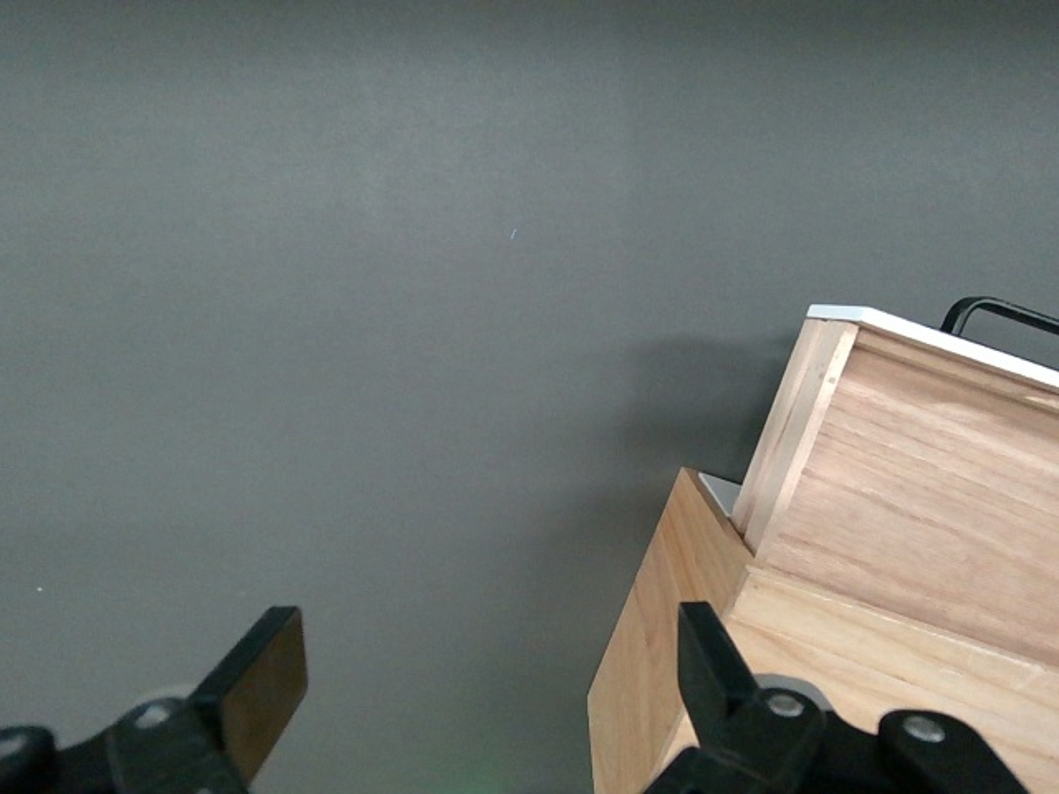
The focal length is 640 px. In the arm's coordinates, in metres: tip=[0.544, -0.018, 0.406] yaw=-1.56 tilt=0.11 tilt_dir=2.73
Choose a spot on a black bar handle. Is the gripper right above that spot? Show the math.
Black bar handle: pixel (962, 310)
Spot straight below the gripper: (543, 387)
Error right in the image ≈ 0.269 m
Error up in the image ≈ 0.071 m
Image right, in the arm's axes = (cos(yaw), sin(yaw)) = (cos(-1.56), sin(-1.56)) = (0.011, -1.000)
Image up, in the arm's axes = (-sin(yaw), cos(yaw)) = (1.000, 0.011)
Move = error right · image right + error up · image up = 0.269 · (0.011, -1.000) + 0.071 · (1.000, 0.011) = (0.074, -0.268) m
Goal = tip + move = (0.544, -0.018) + (0.074, -0.268) = (0.618, -0.286) m
Distance to move = √(0.074² + (-0.268)²) = 0.278 m
Lined up (within 0.02 m)? 0.278 ≥ 0.02, so no
